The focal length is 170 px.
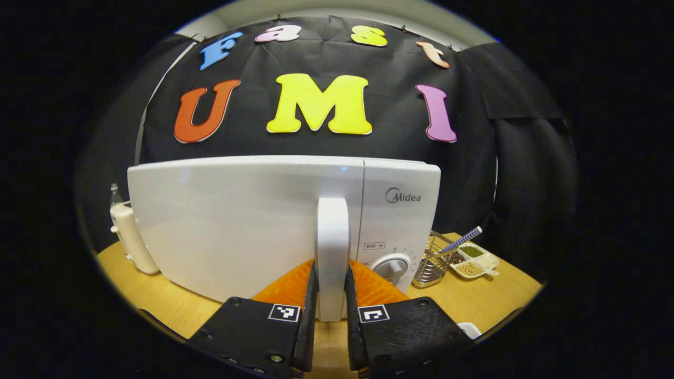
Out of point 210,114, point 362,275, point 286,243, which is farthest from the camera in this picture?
point 210,114

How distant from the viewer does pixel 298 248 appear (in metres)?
0.139

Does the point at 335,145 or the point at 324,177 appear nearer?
the point at 324,177

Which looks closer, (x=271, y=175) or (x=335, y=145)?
(x=271, y=175)

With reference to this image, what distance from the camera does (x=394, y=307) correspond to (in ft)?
0.219

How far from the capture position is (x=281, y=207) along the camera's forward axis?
13.0cm

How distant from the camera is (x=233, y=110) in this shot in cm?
47.8

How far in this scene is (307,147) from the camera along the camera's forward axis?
53.2cm

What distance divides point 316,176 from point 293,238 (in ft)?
0.209

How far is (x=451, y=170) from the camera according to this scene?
56.2 centimetres

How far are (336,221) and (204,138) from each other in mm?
661

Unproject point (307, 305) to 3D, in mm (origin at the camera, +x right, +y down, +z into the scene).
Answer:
(-16, 77, 78)

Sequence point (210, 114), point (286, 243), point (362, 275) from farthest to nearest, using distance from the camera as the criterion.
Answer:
1. point (210, 114)
2. point (286, 243)
3. point (362, 275)

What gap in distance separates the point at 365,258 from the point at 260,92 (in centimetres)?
67.7

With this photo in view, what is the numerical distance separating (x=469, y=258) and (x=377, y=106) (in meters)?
0.623

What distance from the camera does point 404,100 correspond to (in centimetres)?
52.6

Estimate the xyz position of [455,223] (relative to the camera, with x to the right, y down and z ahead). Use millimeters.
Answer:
(532, 159, 590)

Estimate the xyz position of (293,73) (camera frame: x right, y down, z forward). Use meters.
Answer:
(-0.164, -0.531, 0.491)

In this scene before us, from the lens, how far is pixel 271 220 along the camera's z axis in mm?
132

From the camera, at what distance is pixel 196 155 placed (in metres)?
0.468

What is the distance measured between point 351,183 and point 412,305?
0.347ft

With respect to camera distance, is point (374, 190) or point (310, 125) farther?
point (310, 125)

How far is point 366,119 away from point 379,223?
514 mm
